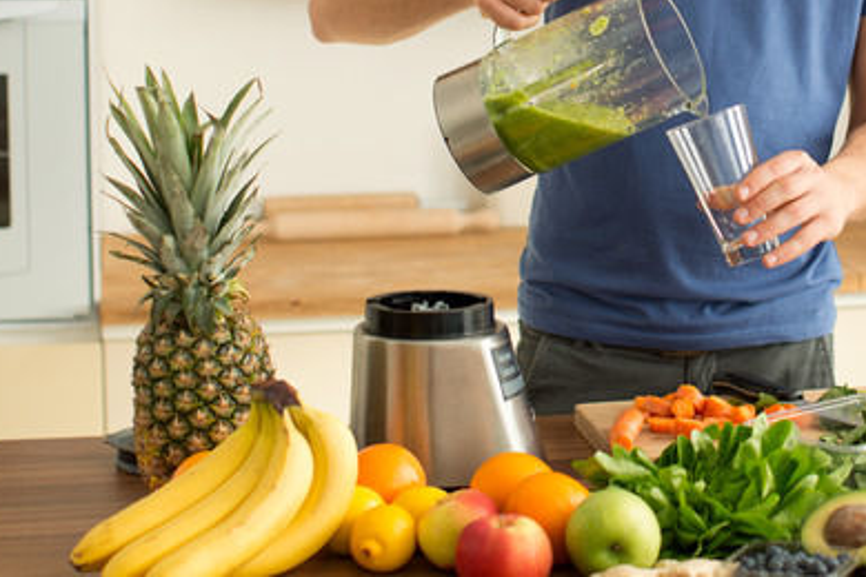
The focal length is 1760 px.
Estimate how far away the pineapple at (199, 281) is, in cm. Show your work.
Opposite edges: (151, 68), (157, 487)
Physical size ≈ 39.8 cm
Size in pixels = √((157 - 151)² + (487 - 68)²) = 419 px
Depth = focal length × physical size / size in pixels = 1760 × 39.8 / 419 = 167.2 cm
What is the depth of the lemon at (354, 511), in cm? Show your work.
Opposite edges: (374, 490), (330, 552)
Physical size ≈ 6.6 cm
Size in pixels = √((374 - 330)² + (552 - 490)²) = 76 px
Depth = focal length × physical size / size in pixels = 1760 × 6.6 / 76 = 152.8 cm
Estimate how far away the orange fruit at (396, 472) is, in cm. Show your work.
Opposite edges: (357, 478), (427, 478)
Physical size ≈ 6.3 cm
Size in pixels = 427 - 357 = 70 px
Depth = focal length × physical size / size in pixels = 1760 × 6.3 / 70 = 158.4 cm
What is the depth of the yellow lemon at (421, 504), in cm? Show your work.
Opposite edges: (390, 503), (447, 494)
Physical size ≈ 5.0 cm
Size in pixels = √((447 - 390)² + (503 - 494)²) = 58 px
Depth = focal length × physical size / size in pixels = 1760 × 5.0 / 58 = 151.7 cm
